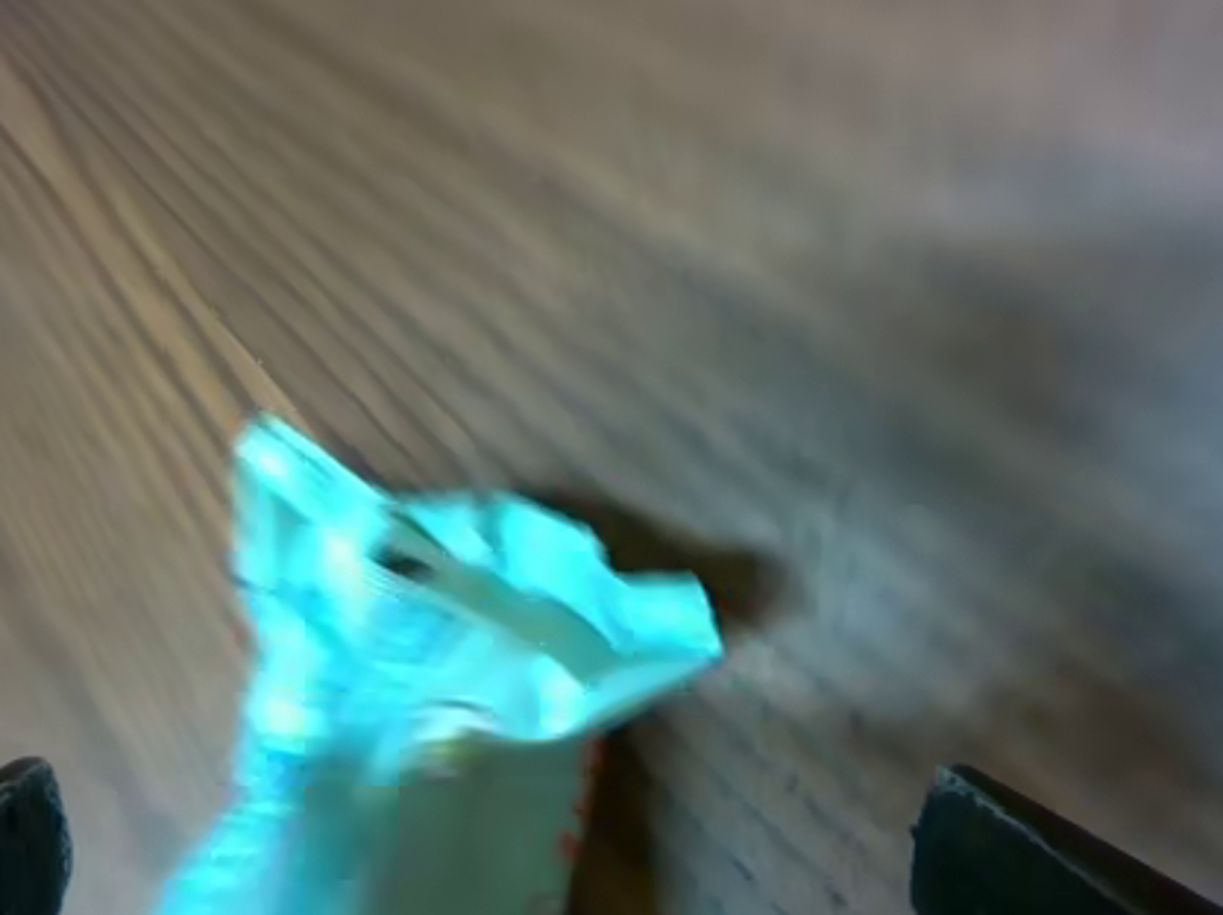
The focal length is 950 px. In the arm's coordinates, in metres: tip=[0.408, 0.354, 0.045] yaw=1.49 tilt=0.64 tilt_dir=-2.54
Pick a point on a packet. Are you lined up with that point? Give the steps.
Packet: at (406, 719)
Going straight down, the gripper lands at: (600, 736)
Error right in the image ≈ -0.019 m
Error up in the image ≈ 0.004 m
Image right, in the arm's axes = (cos(yaw), sin(yaw)) = (cos(1.49), sin(1.49)) = (0.081, 0.997)
Image up, in the arm's axes = (-sin(yaw), cos(yaw)) = (-0.997, 0.081)
Move = error right × image right + error up × image up = -0.019 × (0.081, 0.997) + 0.004 × (-0.997, 0.081) = (-0.006, -0.019) m
Goal = tip + move = (0.408, 0.354) + (-0.006, -0.019) = (0.402, 0.335) m
Length of the move = √((-0.006)² + (-0.019)²) = 0.01992 m
Lined up (within 0.02 m)? 0.01992 < 0.02, so yes
